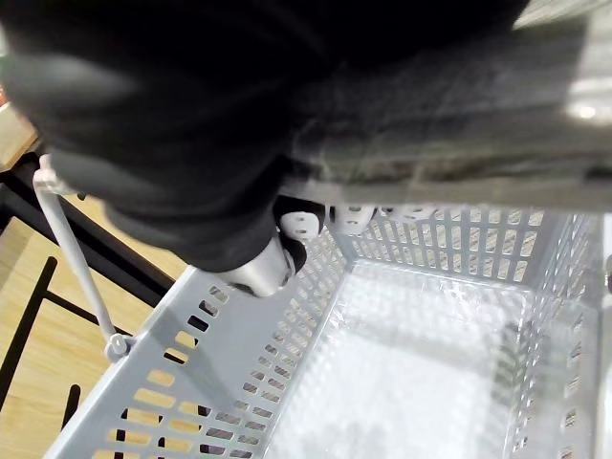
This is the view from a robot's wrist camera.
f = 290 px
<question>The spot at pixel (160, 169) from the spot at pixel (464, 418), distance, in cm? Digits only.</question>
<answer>30.5</answer>
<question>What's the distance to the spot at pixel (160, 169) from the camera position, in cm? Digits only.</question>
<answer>5.2</answer>
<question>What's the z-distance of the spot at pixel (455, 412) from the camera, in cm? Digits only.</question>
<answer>25.2</answer>
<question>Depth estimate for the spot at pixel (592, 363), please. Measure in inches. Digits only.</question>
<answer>4.1</answer>
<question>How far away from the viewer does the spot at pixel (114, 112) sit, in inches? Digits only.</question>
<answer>1.8</answer>
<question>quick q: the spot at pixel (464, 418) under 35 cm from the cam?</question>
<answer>Yes.</answer>
